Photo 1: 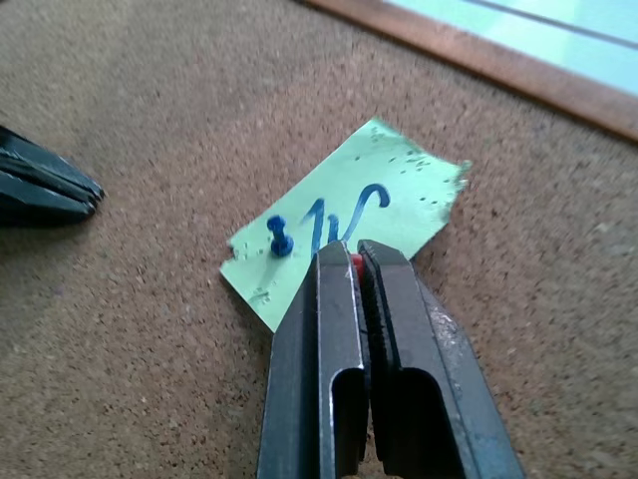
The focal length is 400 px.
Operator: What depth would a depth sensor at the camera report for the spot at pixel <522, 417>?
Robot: 9.4 centimeters
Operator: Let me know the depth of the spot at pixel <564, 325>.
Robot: 10.3 centimeters
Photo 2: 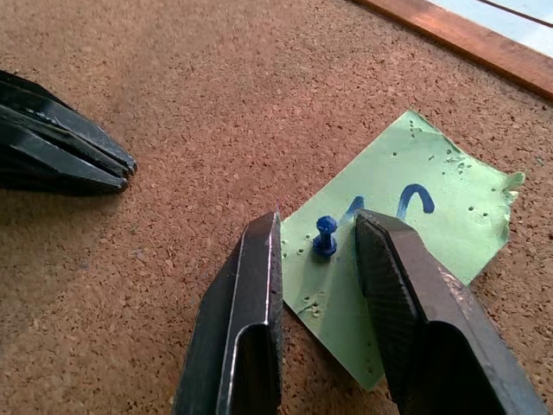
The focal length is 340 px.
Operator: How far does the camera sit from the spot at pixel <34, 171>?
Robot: 10.4 centimeters
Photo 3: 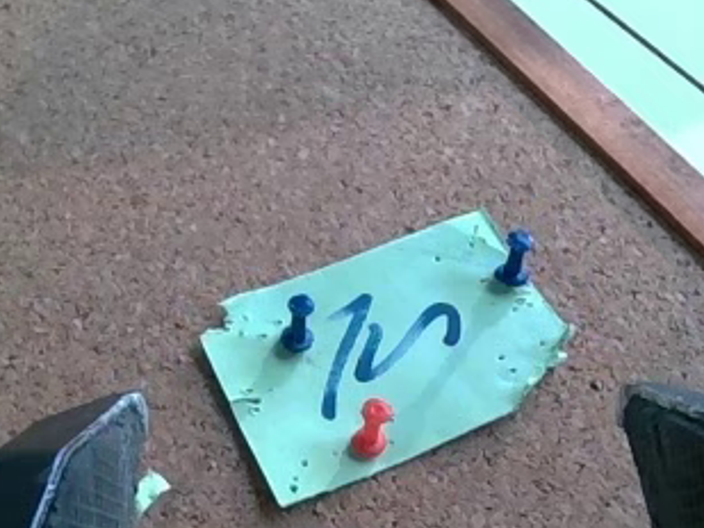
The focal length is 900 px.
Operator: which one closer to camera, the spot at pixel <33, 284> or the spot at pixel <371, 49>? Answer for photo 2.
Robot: the spot at pixel <33, 284>
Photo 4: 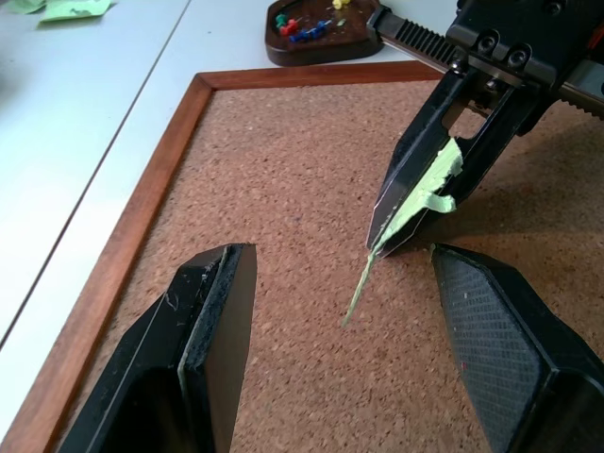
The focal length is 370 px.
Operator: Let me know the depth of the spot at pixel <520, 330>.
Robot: 6.4 centimeters
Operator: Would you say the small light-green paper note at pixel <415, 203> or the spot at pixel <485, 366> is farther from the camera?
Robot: the small light-green paper note at pixel <415, 203>
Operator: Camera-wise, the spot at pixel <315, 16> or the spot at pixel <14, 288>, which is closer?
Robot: the spot at pixel <14, 288>
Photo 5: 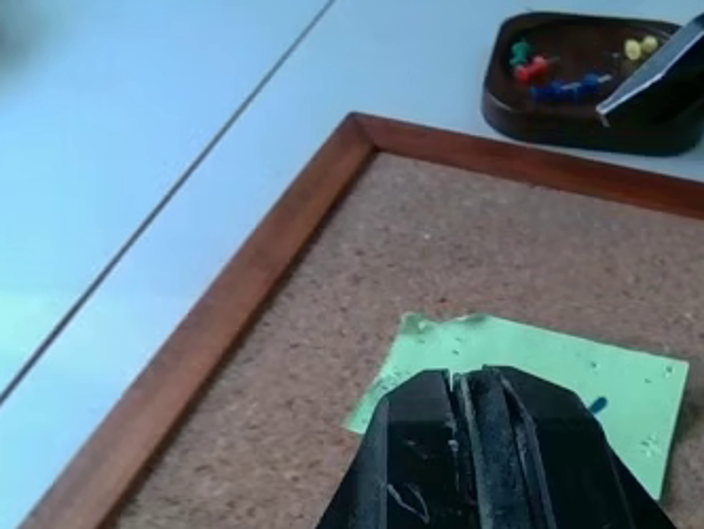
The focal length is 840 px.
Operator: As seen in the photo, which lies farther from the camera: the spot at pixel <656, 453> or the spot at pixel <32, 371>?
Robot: the spot at pixel <32, 371>
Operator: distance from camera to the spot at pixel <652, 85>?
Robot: 21.0 centimeters
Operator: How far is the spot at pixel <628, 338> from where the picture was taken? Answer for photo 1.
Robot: 9.9 centimeters
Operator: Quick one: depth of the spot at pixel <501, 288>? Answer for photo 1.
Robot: 11.0 centimeters
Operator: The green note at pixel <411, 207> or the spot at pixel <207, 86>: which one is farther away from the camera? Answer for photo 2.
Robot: the spot at pixel <207, 86>
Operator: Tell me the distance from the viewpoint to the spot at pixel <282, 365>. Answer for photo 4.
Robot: 13.3 centimeters
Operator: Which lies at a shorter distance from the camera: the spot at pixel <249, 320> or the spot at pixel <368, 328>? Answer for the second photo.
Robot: the spot at pixel <249, 320>
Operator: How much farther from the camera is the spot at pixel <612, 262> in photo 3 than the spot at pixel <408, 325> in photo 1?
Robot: 15.9 centimeters
